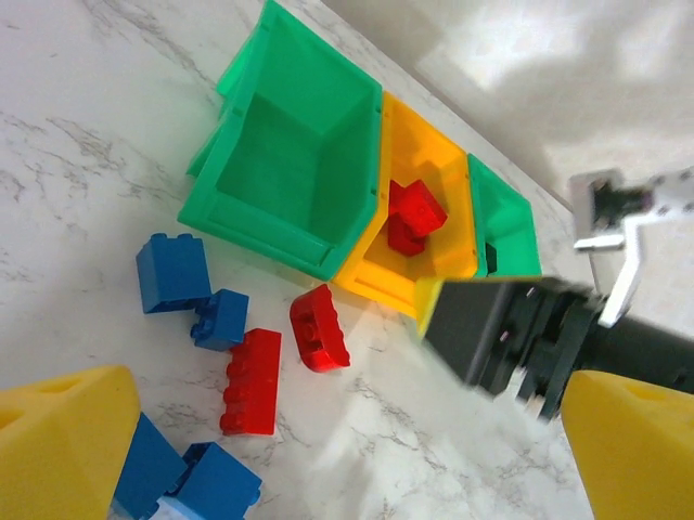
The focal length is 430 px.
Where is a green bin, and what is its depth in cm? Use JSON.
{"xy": [285, 189], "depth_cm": 36.8}
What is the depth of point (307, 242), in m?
0.308
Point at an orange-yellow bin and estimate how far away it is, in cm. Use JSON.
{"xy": [415, 151], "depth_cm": 43.3}
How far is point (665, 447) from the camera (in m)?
0.066
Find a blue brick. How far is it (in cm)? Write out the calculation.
Pixel: (171, 265)
Edges: (139, 275), (206, 266)
Size in the image = sqrt((206 - 139)^2 + (275 - 266)^2) = 68 px
Real size ≈ 4.0 cm
Distance from the camera = focal length * real size / size in the image = 430 * 4.0 / 68 = 25.3 cm
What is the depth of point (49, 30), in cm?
28.3
